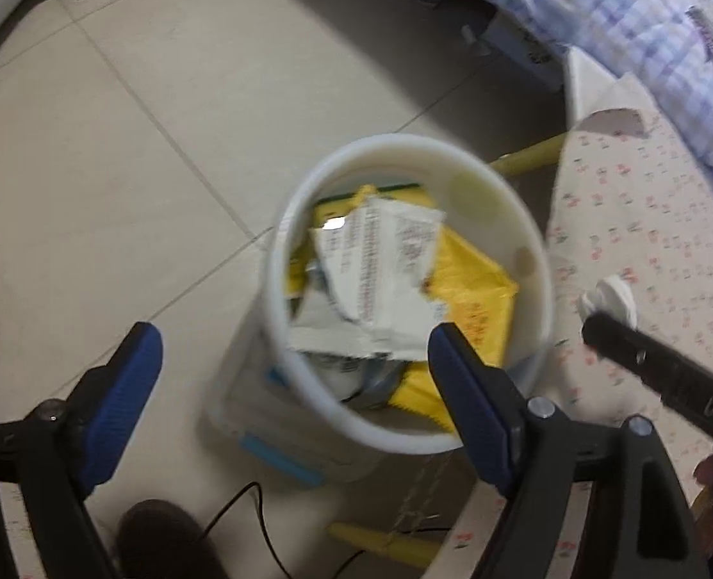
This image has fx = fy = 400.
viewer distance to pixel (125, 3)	52 centimeters
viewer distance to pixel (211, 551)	37 centimeters
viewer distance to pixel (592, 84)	33 centimeters
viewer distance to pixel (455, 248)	24 centimeters
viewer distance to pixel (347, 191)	25 centimeters
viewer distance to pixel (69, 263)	42 centimeters
